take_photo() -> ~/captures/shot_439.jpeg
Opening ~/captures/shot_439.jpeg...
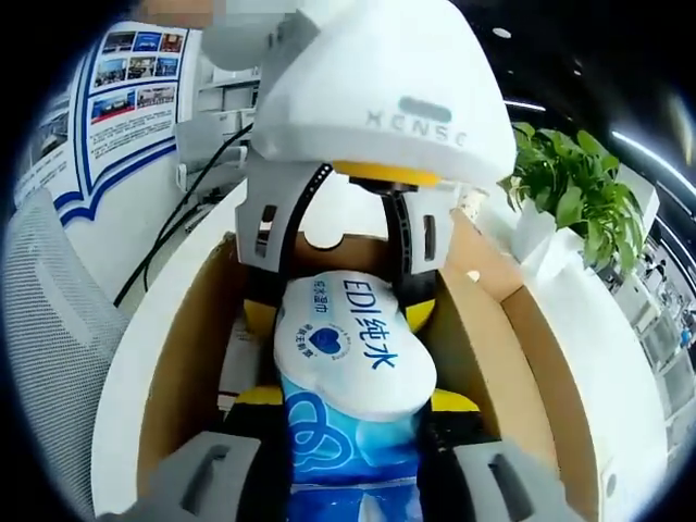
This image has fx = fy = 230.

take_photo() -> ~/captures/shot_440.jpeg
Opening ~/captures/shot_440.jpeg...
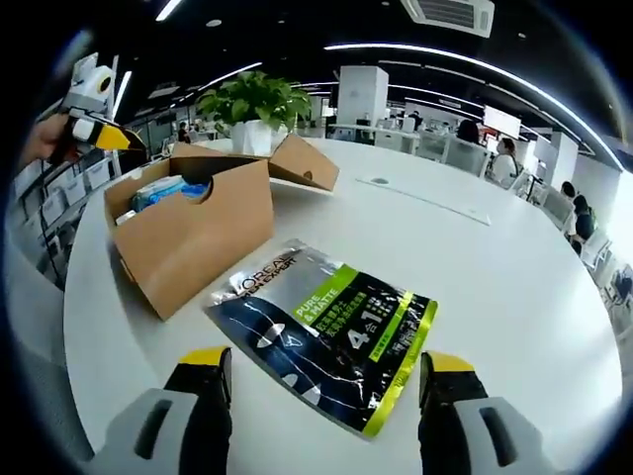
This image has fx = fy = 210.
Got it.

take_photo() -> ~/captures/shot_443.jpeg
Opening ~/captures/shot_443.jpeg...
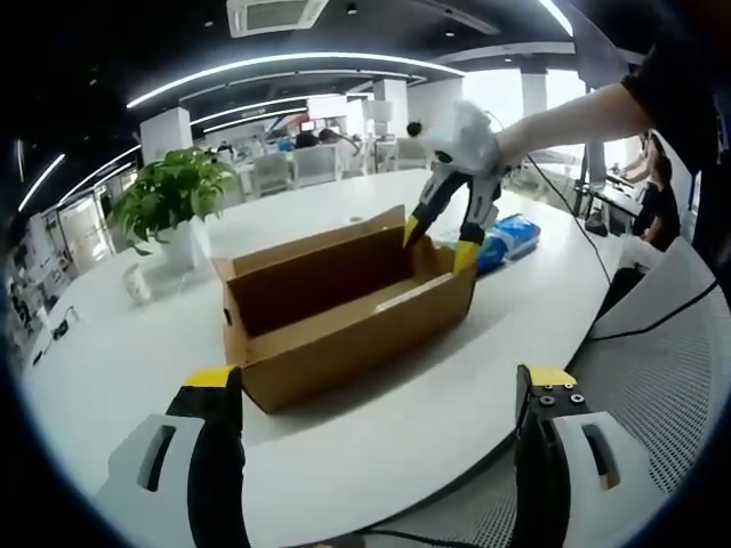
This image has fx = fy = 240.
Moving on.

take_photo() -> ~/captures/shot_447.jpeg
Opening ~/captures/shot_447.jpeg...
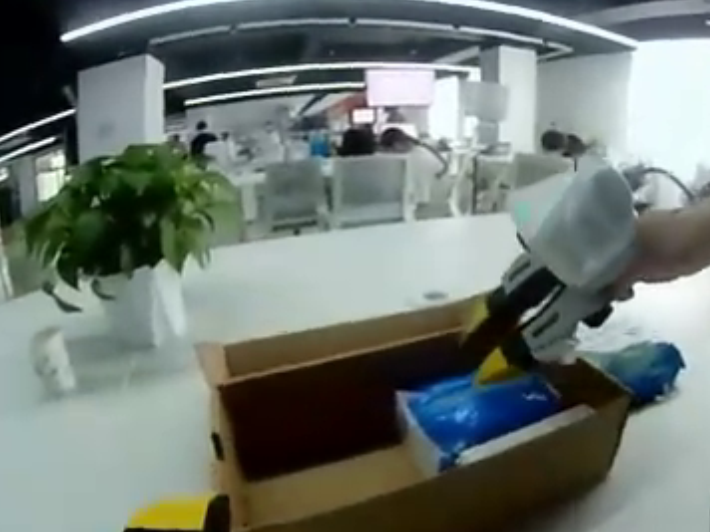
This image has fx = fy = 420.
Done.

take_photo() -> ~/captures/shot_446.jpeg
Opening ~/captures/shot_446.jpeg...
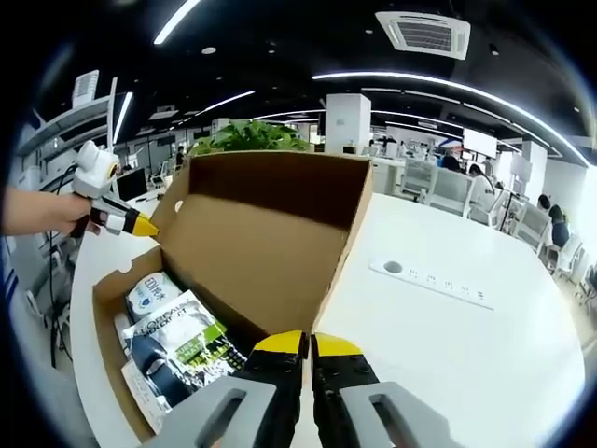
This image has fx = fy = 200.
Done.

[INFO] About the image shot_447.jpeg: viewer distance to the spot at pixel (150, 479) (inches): 13
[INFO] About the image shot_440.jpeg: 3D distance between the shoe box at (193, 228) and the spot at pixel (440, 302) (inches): 8
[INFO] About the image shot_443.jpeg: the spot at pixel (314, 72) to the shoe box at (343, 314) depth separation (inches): 147
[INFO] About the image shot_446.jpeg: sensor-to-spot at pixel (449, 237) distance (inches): 20
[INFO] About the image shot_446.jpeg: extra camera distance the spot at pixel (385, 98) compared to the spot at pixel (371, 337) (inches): 159
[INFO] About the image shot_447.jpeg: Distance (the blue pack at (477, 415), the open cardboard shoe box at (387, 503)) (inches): 5
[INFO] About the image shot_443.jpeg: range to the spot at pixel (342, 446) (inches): 7
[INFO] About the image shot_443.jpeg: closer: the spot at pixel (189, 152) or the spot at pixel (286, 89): spot at pixel (189, 152)
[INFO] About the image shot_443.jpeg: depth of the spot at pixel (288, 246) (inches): 18
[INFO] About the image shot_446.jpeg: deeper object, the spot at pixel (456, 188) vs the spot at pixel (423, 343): spot at pixel (456, 188)
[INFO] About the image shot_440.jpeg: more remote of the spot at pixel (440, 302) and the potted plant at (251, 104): potted plant at (251, 104)
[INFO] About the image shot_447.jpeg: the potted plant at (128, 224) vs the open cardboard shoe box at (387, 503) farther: potted plant
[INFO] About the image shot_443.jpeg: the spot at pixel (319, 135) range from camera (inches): 97
